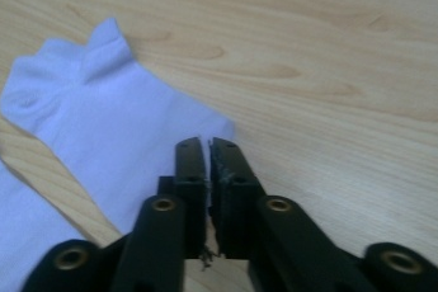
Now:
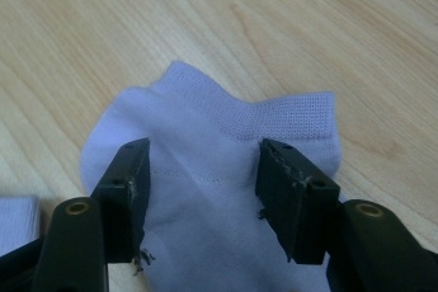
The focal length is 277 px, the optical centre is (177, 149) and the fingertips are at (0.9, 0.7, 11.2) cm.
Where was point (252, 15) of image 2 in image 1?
[81, 6]
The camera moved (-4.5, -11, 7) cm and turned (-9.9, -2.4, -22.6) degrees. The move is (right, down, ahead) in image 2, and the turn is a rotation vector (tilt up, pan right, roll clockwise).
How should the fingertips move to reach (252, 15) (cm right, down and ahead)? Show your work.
Match in image 1: (81, 6)
Lens distortion: small
Without the rotation = (81, 6) rotated by (9.9, 2.4, 22.6) degrees = (162, -87)
Shift in y = -87 − 15 = -102 px
Pixels from centre = -87 − 149 = -236 px
Depth = (focal length × move down − pixels from centre × move ahead) / shift = (277 × (-11) − (-236) × 7) / (-102) = (-3047 − (-1652)) / (-102) = -1395 / (-102) = 13.7 cm
Right of the camera = (x − centre x) × depth / focal length = (252 − 177) × 13.7 / 277 = 3.7 cm
Down from the camera = (y − centre y) × depth / focal length = (15 − 149) × 13.7 / 277 = -6.6 cm
From the fingertips = (right, down, depth) − fingertips = (3.7, -6.6, 13.7) − (0.9, 0.7, 11.2) = (2.8, -7.3, 2.5) cm
If I closed now, would that point be between the fingertips? no
